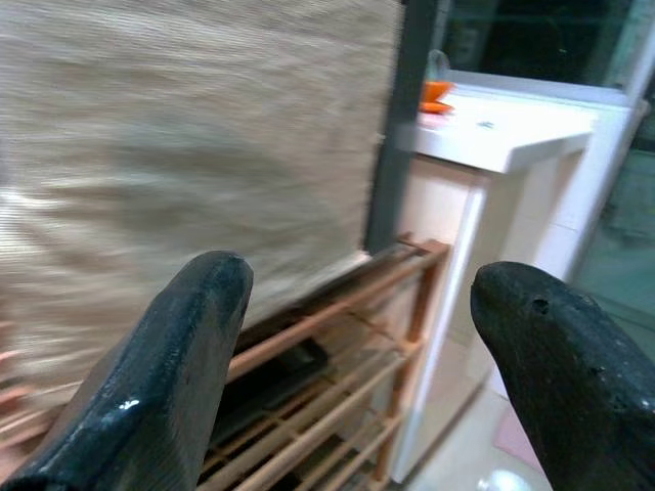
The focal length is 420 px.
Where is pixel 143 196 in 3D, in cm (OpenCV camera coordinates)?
(-11.3, -2.7, 25.3)

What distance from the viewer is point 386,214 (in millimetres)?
505

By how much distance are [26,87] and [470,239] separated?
1.897ft

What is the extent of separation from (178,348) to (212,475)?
1.541ft

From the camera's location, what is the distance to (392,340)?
0.727 meters

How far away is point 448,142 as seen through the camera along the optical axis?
60.3 centimetres

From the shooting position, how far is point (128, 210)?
249mm

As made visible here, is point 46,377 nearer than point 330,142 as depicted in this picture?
Yes

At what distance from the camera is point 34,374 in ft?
0.811

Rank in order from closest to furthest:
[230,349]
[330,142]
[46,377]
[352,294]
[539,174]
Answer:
1. [230,349]
2. [46,377]
3. [330,142]
4. [352,294]
5. [539,174]

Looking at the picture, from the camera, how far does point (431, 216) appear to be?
0.667 metres

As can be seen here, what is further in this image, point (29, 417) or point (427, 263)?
point (427, 263)

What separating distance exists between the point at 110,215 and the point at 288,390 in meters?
0.379

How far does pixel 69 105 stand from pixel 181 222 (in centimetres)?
9.4

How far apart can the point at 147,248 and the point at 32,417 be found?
0.419 ft

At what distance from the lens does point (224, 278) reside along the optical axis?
86 mm

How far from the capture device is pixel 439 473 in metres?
0.978

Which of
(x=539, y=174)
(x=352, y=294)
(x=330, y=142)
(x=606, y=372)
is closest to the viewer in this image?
(x=606, y=372)

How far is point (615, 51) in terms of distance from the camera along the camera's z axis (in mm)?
1024

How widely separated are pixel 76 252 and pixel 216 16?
16.3cm

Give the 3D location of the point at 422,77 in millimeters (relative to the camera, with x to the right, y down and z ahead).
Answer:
(106, -184, 461)

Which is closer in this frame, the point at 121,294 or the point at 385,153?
the point at 121,294

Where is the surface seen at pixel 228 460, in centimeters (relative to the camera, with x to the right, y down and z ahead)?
(-11.2, 25.0, 46.9)
